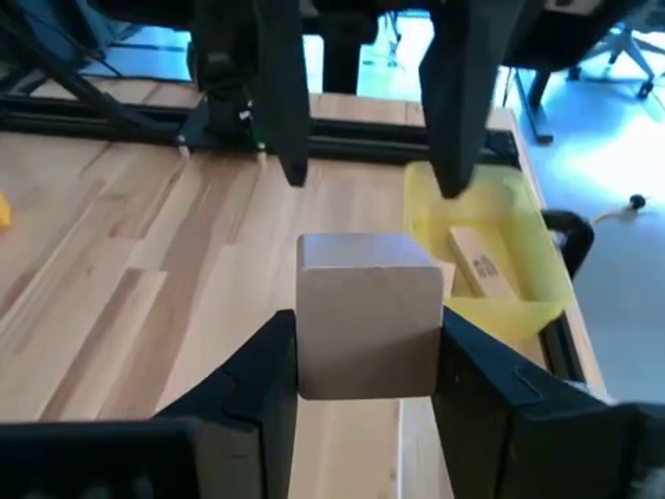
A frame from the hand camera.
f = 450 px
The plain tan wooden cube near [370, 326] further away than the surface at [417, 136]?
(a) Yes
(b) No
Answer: (b)
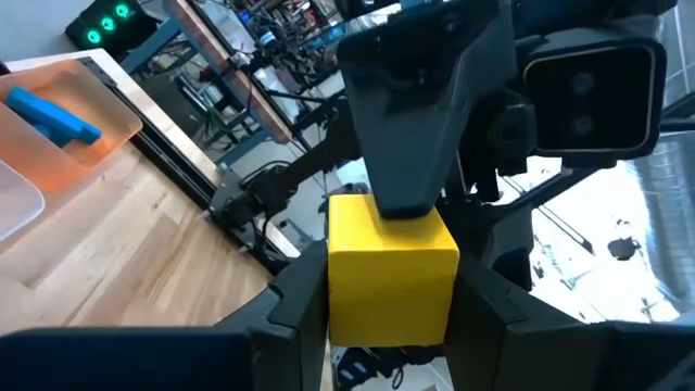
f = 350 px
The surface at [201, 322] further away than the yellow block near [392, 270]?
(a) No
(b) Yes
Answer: (b)
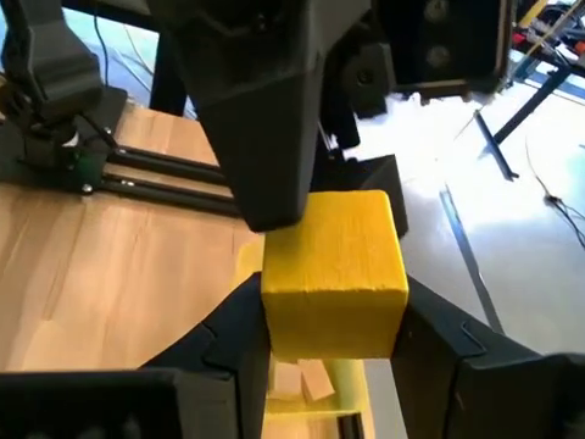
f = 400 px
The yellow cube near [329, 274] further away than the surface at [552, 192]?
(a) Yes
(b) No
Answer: (b)
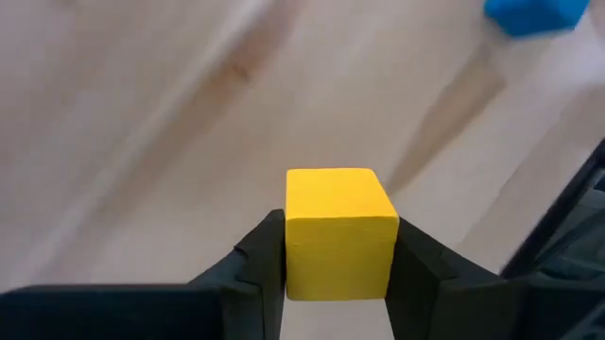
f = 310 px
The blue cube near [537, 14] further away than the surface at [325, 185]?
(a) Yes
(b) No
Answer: (a)
